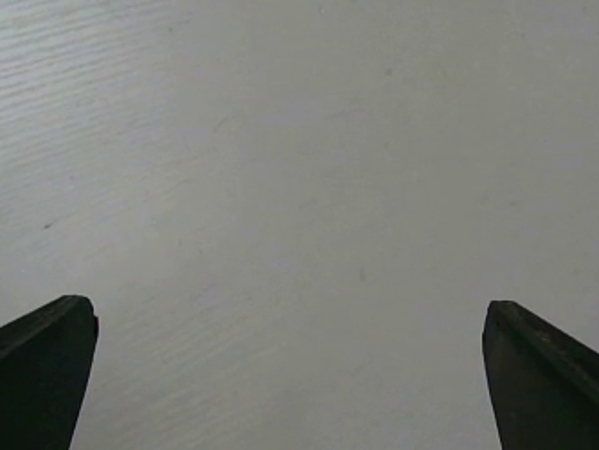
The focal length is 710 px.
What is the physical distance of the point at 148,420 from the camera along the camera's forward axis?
34.4 centimetres

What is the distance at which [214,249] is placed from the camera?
1.197 feet

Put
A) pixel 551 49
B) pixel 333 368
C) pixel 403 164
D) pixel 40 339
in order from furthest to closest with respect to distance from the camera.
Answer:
pixel 551 49 > pixel 403 164 > pixel 333 368 > pixel 40 339

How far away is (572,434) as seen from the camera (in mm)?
97

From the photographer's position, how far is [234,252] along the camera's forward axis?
14.55 inches

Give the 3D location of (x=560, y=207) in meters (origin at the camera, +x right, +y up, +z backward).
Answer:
(0.178, 0.012, -0.477)

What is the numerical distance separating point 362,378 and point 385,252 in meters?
0.07

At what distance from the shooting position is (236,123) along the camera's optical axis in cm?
37.4

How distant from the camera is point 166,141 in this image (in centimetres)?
35.7

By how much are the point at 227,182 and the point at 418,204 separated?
122 mm

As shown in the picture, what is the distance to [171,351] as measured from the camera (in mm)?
351

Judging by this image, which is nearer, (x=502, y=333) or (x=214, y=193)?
(x=502, y=333)

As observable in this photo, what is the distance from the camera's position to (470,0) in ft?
1.48

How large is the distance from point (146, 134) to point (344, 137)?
114 mm

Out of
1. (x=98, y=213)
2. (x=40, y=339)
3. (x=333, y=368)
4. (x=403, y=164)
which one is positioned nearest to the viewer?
(x=40, y=339)

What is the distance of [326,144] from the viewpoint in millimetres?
398

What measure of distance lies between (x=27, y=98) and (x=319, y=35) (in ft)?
0.53

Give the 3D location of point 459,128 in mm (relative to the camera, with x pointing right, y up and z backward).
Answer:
(100, 60, -442)

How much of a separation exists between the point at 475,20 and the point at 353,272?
0.19m

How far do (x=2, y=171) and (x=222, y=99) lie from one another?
11.4cm

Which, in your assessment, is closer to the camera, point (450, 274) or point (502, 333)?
point (502, 333)

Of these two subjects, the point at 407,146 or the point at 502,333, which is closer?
the point at 502,333

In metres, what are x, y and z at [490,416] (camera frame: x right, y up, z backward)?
(0.120, -0.120, -0.440)
